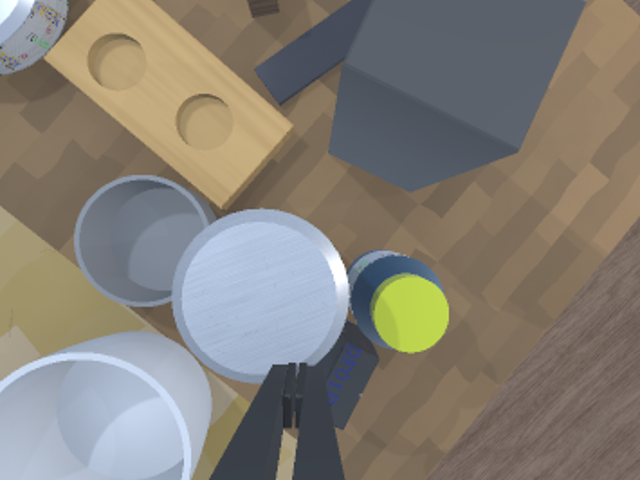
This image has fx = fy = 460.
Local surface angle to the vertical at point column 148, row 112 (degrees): 90
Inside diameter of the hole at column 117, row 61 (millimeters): 30
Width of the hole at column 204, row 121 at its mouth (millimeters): 30
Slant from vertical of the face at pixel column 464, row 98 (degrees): 90
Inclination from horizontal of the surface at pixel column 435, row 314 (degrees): 0
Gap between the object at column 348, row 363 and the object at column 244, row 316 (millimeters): 16
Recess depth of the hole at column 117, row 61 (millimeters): 8
